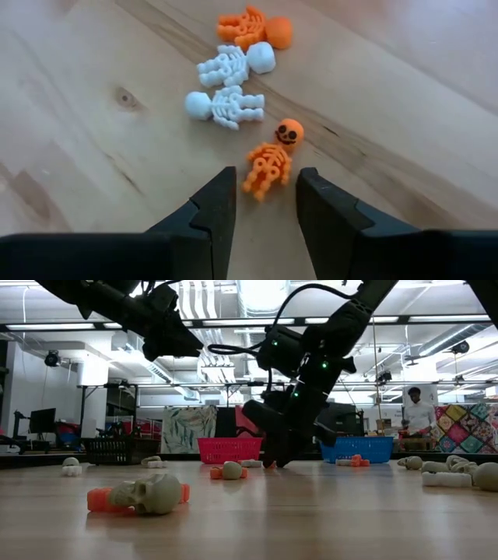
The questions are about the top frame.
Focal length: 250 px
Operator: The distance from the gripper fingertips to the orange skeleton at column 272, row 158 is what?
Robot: 1.3 cm
